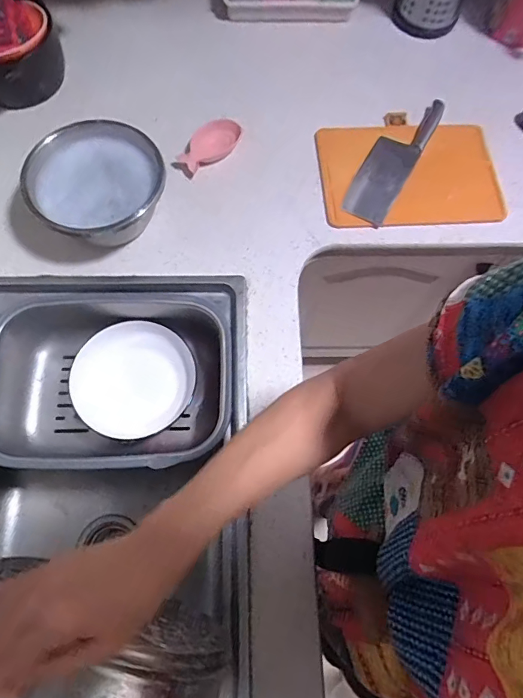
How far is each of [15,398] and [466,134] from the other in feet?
2.80

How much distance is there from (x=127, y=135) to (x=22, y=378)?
400 mm

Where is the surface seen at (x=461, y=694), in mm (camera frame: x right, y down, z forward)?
(121, 210, 272)

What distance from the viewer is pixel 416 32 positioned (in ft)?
2.79

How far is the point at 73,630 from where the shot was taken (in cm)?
28.6

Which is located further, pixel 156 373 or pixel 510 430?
pixel 156 373

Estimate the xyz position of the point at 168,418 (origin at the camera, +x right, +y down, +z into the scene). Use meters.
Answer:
(-0.139, 0.104, 0.669)

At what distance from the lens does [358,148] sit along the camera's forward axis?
77.4 centimetres

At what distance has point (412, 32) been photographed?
0.85 metres

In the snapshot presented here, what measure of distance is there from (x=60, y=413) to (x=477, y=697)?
629mm

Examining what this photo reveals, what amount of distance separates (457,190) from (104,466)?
703 millimetres

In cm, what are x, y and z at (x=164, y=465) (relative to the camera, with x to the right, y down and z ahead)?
(-12.6, 15.1, 58.1)

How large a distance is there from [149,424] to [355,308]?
1.838ft

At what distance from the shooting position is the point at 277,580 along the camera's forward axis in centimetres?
54.1

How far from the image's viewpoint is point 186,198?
728mm

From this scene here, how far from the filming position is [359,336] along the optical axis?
1.16m

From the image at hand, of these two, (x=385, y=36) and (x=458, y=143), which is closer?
(x=458, y=143)

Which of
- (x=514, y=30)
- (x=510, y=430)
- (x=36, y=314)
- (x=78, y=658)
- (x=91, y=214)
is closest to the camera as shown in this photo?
(x=510, y=430)

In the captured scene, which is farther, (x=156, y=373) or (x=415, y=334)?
(x=156, y=373)

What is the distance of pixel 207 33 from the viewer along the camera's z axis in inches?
36.20

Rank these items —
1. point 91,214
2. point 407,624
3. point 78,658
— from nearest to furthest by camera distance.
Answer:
point 78,658, point 407,624, point 91,214

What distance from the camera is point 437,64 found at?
36.82 inches

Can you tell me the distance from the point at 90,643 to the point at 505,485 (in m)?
0.28
